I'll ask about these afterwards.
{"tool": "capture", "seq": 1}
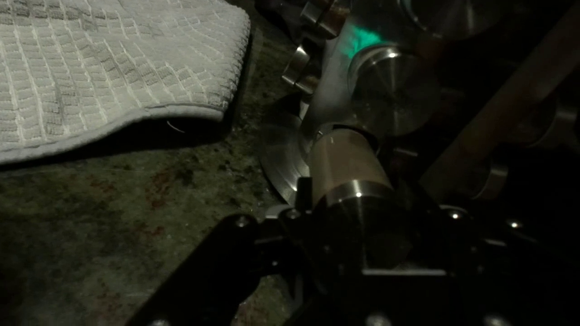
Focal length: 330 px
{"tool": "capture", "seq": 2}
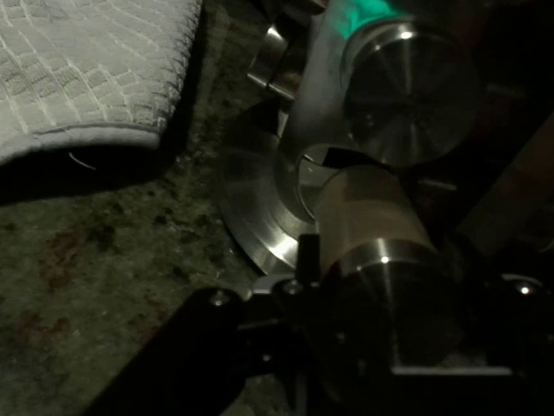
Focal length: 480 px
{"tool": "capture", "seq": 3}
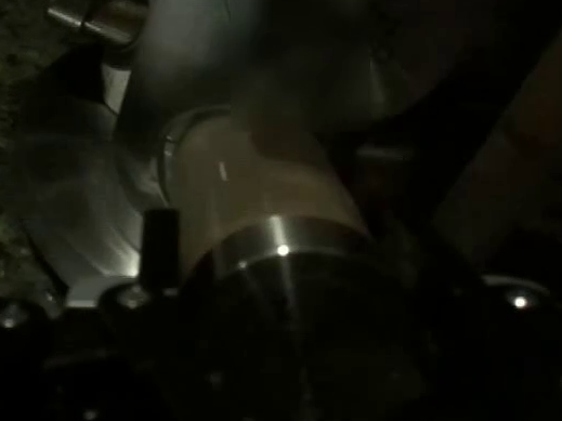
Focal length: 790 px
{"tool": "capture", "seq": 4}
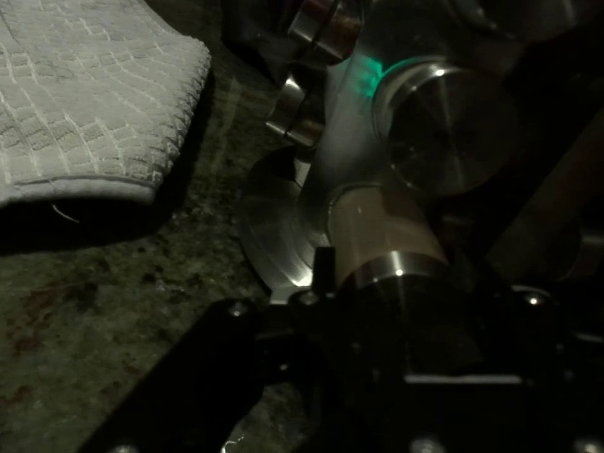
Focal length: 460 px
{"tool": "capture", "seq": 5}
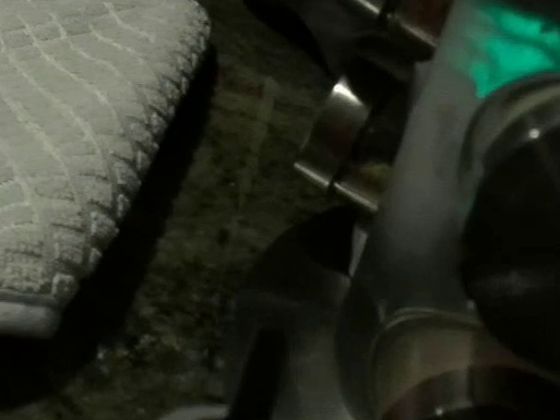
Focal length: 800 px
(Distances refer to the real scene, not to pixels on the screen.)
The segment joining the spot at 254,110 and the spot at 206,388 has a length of 18.7 centimeters.
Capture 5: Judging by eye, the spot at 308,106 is 41.9 centimeters from the camera.
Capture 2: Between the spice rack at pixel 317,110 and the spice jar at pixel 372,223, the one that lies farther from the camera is the spice rack.
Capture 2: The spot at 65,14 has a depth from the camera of 36.7 centimeters.
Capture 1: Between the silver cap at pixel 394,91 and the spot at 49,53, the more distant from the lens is the spot at 49,53.
